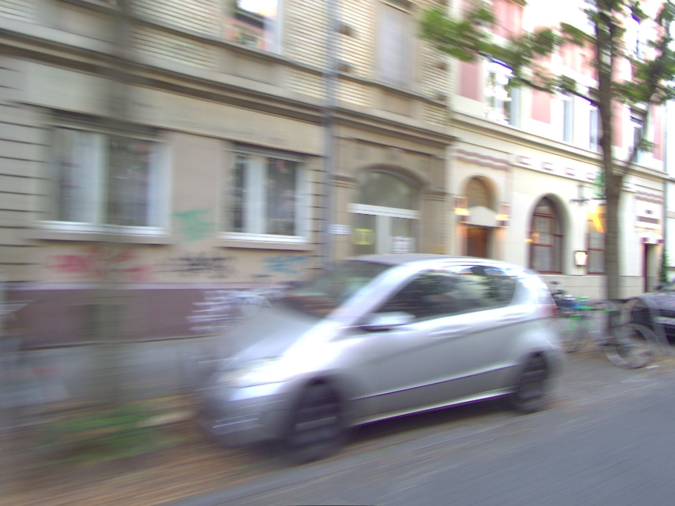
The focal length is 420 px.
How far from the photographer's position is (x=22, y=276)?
5.94 metres

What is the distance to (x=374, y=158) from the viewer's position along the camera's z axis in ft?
30.1

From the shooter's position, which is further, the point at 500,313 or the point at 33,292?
the point at 33,292

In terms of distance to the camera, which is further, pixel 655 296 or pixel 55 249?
pixel 655 296

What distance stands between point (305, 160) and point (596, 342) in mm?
6227

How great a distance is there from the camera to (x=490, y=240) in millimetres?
11405

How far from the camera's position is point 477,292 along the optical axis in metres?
4.31

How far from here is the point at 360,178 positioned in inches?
505

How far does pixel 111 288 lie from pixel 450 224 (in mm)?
8583

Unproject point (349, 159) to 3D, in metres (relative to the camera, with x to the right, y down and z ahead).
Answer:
(0.27, -1.90, 8.76)

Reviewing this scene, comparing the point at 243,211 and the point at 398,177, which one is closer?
the point at 243,211

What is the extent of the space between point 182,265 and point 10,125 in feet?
10.0

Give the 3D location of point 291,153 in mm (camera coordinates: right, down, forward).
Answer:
(-923, -1943, 8423)

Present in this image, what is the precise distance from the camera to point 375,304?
3.61 metres

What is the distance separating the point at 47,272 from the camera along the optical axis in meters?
6.12

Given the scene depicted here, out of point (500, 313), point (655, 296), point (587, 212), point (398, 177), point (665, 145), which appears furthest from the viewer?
point (665, 145)

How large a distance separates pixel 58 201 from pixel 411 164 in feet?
23.0

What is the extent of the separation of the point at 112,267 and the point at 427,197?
7.82m

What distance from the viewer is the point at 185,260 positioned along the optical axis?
7.16 meters

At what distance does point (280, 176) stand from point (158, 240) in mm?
2845

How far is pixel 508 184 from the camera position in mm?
11567

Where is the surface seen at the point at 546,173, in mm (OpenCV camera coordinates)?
(6243, -2276, 12480)

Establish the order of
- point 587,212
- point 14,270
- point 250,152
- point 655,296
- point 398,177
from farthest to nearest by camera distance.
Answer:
point 587,212
point 398,177
point 655,296
point 250,152
point 14,270
